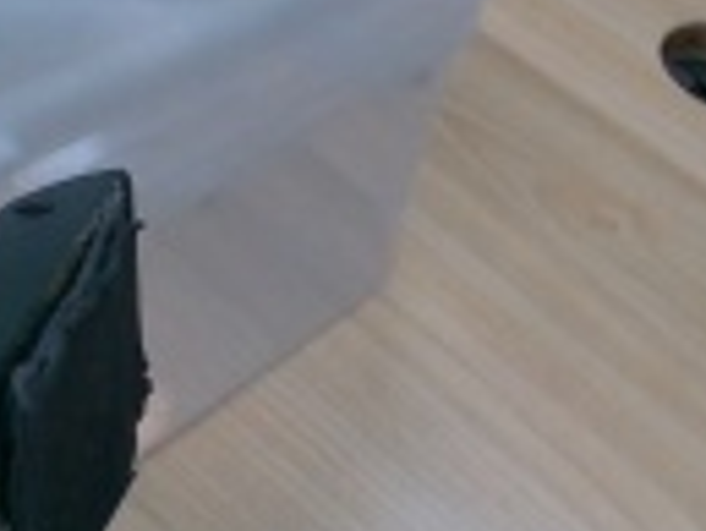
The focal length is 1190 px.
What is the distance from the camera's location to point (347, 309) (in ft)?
1.024

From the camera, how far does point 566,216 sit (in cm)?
34.9

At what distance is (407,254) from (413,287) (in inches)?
0.45

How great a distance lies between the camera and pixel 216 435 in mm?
286

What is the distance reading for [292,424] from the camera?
0.291m

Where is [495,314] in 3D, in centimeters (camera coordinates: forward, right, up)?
(32.1, 3.8, -1.3)

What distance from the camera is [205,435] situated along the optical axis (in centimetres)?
28.5

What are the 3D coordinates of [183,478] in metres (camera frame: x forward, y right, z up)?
(0.278, -0.038, -0.048)

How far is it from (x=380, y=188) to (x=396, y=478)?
0.225ft

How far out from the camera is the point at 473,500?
28.5 centimetres

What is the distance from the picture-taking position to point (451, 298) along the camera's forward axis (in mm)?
322

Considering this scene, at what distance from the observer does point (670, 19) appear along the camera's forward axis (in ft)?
1.374

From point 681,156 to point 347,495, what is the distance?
0.539ft

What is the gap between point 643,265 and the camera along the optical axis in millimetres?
340

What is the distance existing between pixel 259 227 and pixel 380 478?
6.8cm

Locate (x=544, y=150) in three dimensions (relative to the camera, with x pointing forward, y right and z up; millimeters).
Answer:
(366, 59, 36)
